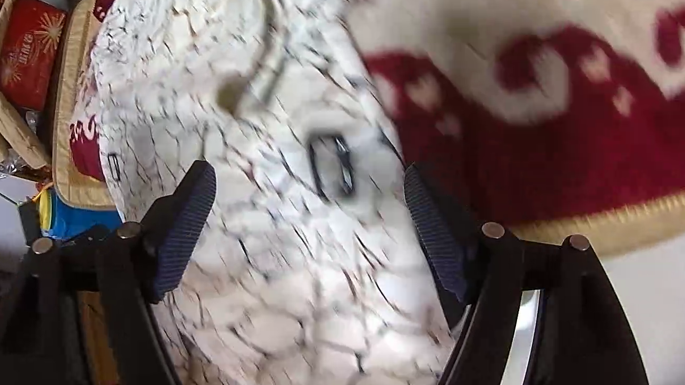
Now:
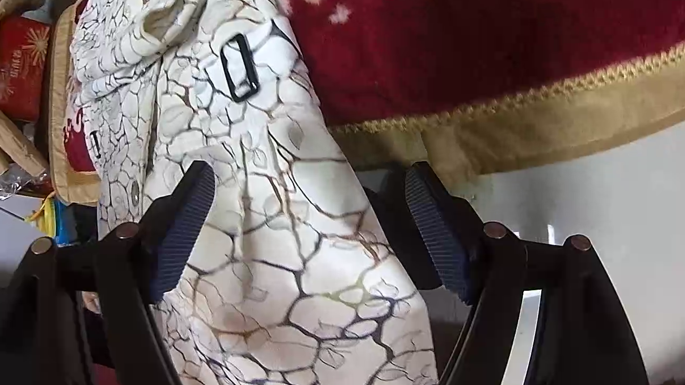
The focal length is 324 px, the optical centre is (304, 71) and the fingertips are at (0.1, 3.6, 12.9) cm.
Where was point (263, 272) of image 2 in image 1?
[328, 354]
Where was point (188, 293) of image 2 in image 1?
[250, 371]
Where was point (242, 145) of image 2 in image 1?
[319, 236]
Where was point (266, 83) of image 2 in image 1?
[365, 194]
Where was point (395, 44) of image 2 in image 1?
[506, 176]
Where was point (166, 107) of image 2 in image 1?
[223, 175]
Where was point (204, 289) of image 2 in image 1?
[272, 373]
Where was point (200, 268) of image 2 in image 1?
[265, 349]
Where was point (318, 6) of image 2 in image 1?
[427, 111]
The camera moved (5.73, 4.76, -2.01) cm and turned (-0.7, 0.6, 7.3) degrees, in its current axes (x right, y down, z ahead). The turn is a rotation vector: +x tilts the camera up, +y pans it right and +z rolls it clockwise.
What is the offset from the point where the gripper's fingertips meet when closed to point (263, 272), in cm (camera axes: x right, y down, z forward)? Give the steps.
Same point in image 1: (328, 354)
Lens distortion: too large to triangulate
Depth ≈ 15.2 cm
Right of the camera ≈ -2.2 cm
Down from the camera ≈ 11.1 cm
From the fingertips = (right, down, depth) − fingertips = (-2.2, 11.1, 15.2) − (0.1, 3.6, 12.9) = (-2.3, 7.5, 2.3) cm
Between the fingers? no
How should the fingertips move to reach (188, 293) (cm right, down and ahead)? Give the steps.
Same point in image 1: (250, 371)
Lens distortion: too large to triangulate
Depth ≈ 16.0 cm
Right of the camera ≈ -7.4 cm
Down from the camera ≈ 14.1 cm
From the fingertips = (right, down, depth) − fingertips = (-7.4, 14.1, 16.0) − (0.1, 3.6, 12.9) = (-7.5, 10.5, 3.1) cm
Between the fingers? no
